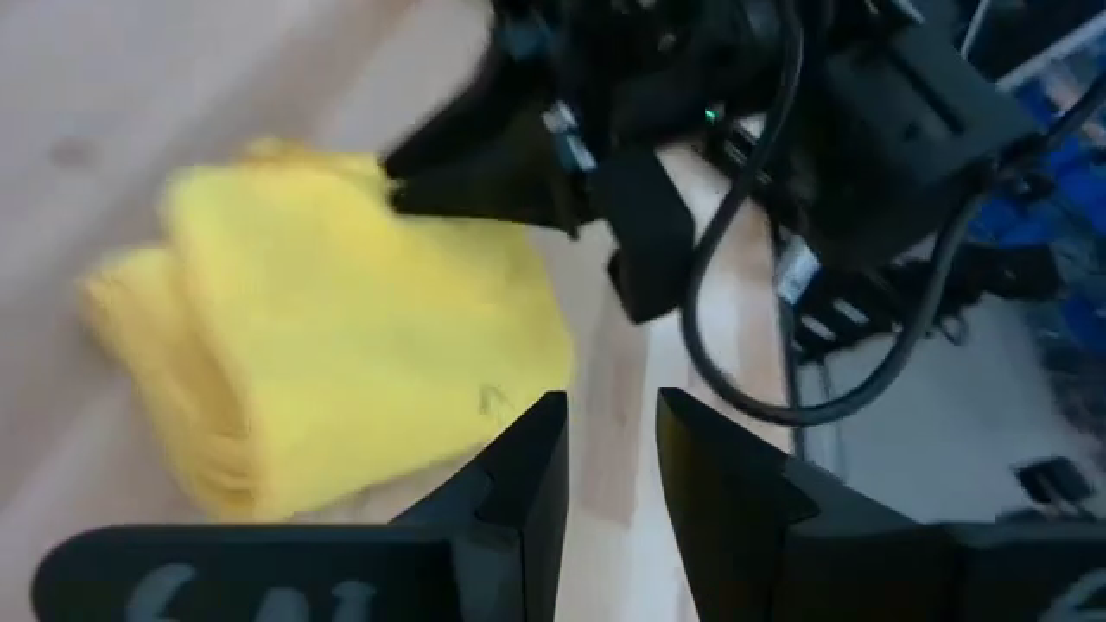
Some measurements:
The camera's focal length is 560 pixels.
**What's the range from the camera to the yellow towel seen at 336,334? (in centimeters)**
19.7 cm

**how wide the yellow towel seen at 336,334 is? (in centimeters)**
16.2 cm

